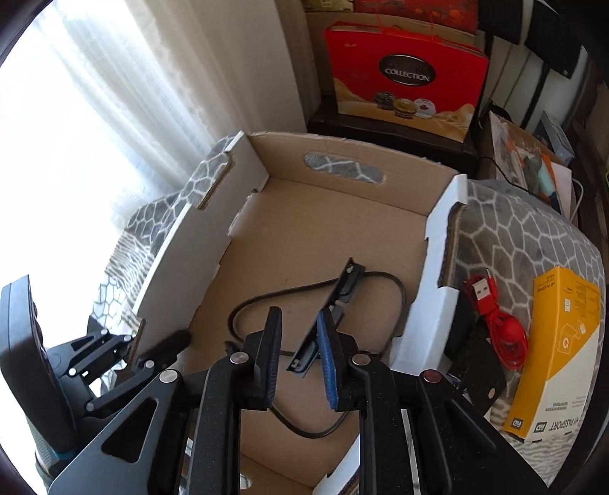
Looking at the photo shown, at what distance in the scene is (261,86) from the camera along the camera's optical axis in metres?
0.34

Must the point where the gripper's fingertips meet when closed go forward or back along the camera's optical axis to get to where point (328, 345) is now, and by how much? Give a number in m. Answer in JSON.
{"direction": "back", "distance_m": 0.042}

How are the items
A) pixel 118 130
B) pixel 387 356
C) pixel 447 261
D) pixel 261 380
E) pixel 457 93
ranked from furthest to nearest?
1. pixel 457 93
2. pixel 118 130
3. pixel 387 356
4. pixel 447 261
5. pixel 261 380

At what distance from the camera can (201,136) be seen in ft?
0.96

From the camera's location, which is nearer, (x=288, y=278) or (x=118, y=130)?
(x=288, y=278)

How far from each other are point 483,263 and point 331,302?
0.449ft

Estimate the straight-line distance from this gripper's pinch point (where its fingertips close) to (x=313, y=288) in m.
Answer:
0.05

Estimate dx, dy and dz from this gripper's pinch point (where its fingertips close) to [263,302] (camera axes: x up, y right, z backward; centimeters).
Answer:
(-0.2, -2.9, -5.1)

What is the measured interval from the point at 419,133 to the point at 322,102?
27.3cm

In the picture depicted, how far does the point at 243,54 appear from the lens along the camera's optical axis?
26.3 centimetres

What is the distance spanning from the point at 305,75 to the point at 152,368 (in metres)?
0.63

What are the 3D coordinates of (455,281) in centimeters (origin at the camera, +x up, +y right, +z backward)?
(-2.3, 12.5, -15.5)

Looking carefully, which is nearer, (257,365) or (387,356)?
(257,365)

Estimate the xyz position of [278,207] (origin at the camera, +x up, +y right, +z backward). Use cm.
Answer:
(4.2, -1.8, -21.1)

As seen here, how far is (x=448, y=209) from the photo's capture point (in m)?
0.12

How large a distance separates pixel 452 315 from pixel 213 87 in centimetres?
33.4

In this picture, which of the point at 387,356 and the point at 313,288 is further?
the point at 313,288

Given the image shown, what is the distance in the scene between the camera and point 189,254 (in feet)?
0.55

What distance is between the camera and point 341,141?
149 millimetres

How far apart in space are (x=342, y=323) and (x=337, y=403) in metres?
0.10

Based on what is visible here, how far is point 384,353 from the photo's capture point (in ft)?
0.48

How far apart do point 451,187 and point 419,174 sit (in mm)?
25

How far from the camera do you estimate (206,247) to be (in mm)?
182

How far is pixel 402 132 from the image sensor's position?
457 mm

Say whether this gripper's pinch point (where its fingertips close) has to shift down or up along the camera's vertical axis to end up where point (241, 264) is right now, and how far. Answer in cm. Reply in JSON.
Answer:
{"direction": "up", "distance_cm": 2.7}

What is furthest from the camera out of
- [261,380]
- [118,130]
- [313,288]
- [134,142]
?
[134,142]

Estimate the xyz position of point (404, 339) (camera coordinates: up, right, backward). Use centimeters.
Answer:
(-5.7, 7.0, -13.6)
